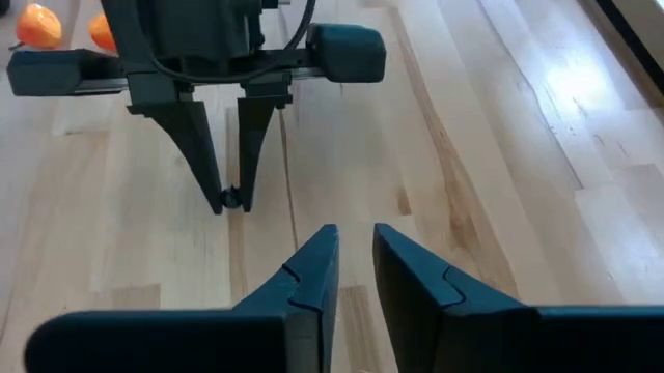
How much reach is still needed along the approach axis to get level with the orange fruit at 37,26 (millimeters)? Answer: That'd be 206 millimeters.
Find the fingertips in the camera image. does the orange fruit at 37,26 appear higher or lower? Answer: In the camera image, the orange fruit at 37,26 appears higher than the fingertips.
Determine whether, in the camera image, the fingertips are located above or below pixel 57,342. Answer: In the camera image, the fingertips are above pixel 57,342.
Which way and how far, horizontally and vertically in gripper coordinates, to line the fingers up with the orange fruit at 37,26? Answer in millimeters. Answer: Go 249 millimeters left and 80 millimeters up.
